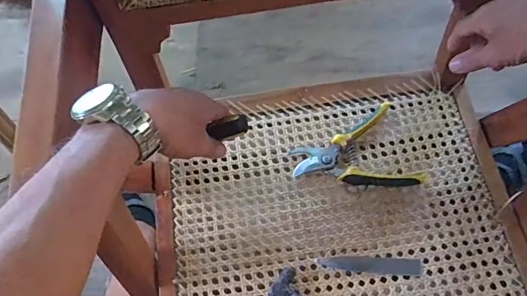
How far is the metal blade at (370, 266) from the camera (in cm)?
56.0
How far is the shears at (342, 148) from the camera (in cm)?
61.5
